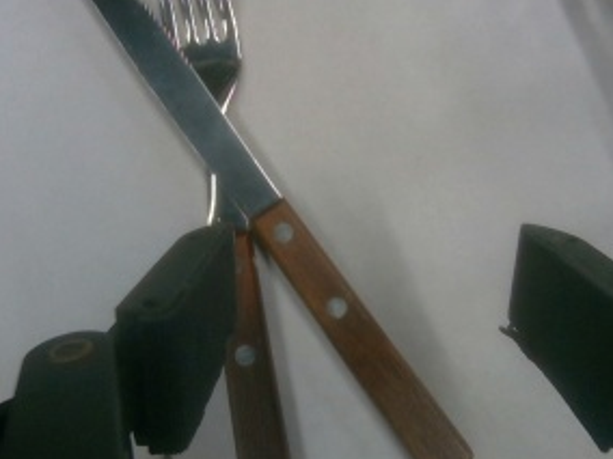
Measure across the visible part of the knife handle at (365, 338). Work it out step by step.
Real size: about 1.5 cm
Edge pixels: (341, 357), (381, 327)
Size in the image = sqrt((381 - 341)^2 + (357 - 327)^2) = 50 px
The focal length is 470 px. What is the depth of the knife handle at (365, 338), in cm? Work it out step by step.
Distance from the camera = focal length * real size / size in the image = 470 * 1.5 / 50 = 14.1 cm
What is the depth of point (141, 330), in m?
0.066
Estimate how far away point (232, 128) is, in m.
0.152
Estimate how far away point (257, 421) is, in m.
0.140
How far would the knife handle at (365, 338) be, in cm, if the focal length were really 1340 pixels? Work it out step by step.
Distance from the camera = focal length * real size / size in the image = 1340 * 1.5 / 50 = 40.2 cm
